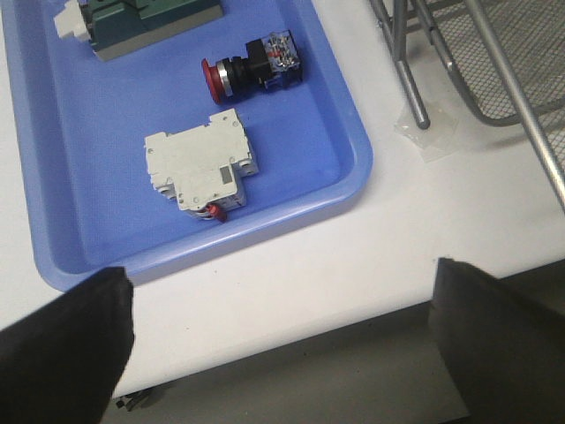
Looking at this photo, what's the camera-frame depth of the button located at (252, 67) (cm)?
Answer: 34.1 cm.
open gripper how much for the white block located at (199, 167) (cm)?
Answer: 7.6 cm.
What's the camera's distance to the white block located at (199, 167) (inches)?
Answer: 12.4 in.
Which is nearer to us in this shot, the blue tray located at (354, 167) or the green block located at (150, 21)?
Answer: The blue tray.
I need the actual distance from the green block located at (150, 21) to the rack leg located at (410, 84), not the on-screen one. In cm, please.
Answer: 22.2 cm.
